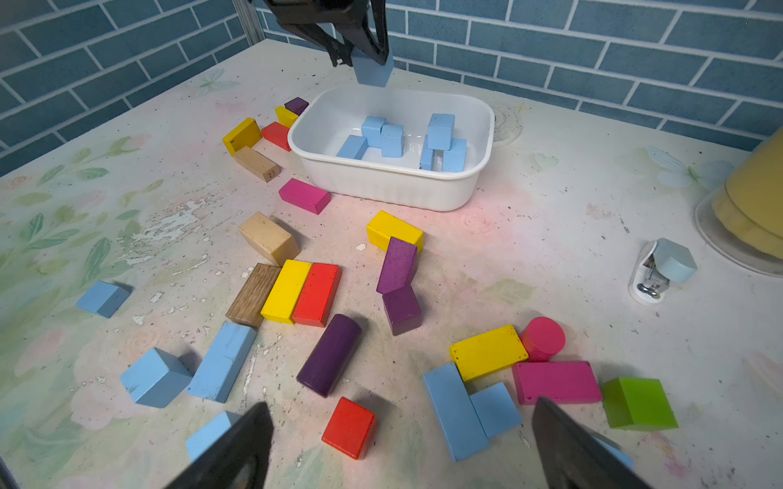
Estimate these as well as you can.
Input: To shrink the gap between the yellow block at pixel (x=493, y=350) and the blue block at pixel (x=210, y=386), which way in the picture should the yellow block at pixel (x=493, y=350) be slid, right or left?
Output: Left.
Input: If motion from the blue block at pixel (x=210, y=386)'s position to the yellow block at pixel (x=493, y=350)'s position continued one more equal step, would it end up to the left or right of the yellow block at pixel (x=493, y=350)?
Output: Right.
